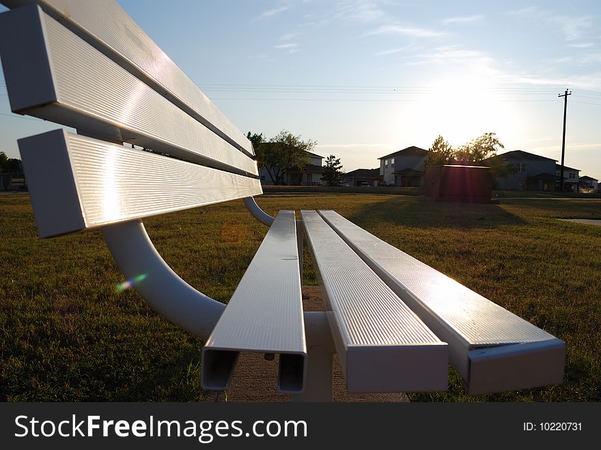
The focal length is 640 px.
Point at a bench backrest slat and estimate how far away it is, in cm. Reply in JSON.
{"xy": [115, 183], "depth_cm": 147.6}
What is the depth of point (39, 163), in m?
1.296
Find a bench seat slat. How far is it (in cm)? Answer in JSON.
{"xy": [463, 319], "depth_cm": 144.7}
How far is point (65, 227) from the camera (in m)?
1.303
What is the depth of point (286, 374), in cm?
130.2
